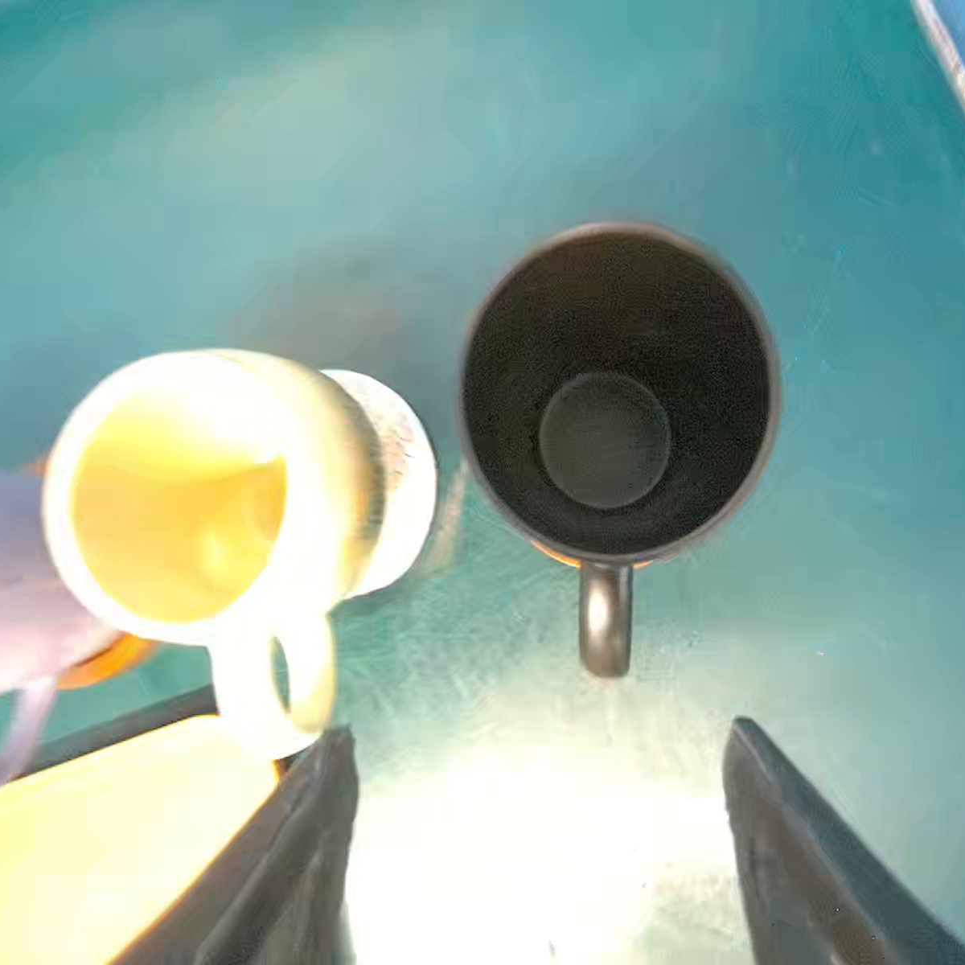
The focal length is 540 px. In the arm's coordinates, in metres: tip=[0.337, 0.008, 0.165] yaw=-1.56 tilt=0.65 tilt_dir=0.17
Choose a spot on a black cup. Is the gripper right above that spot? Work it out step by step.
Black cup: at (618, 383)
Where the gripper would land: (564, 626)
Offset right in the picture: about 0.026 m
Offset up in the picture: about 0.102 m
Picture right, in the arm's axes = (cos(yaw), sin(yaw)) = (cos(-1.56), sin(-1.56)) = (0.011, -1.000)
Picture up, in the arm's axes = (-sin(yaw), cos(yaw)) = (1.000, 0.011)
Move = offset right * picture right + offset up * picture up = 0.026 * (0.011, -1.000) + 0.102 * (1.000, 0.011) = (0.102, -0.025) m
Target = tip + move = (0.337, 0.008) + (0.102, -0.025) = (0.439, -0.017) m
Distance to move = sqrt(0.102^2 + (-0.025)^2) = 0.105 m
Lined up (within 0.02 m)? 0.105 >= 0.02, so no
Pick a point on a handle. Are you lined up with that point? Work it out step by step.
Handle: at (601, 581)
Where the gripper would land: (564, 626)
Offset right in the picture: about 0.015 m
Offset up in the picture: about 0.025 m
Picture right, in the arm's axes = (cos(yaw), sin(yaw)) = (cos(-1.56), sin(-1.56)) = (0.011, -1.000)
Picture up, in the arm's axes = (-sin(yaw), cos(yaw)) = (1.000, 0.011)
Move = offset right * picture right + offset up * picture up = 0.015 * (0.011, -1.000) + 0.025 * (1.000, 0.011) = (0.025, -0.015) m
Target = tip + move = (0.337, 0.008) + (0.025, -0.015) = (0.362, -0.007) m
Distance to move = sqrt(0.025^2 + (-0.015)^2) = 0.029 m
Lined up (within 0.02 m)? 0.029 >= 0.02, so no
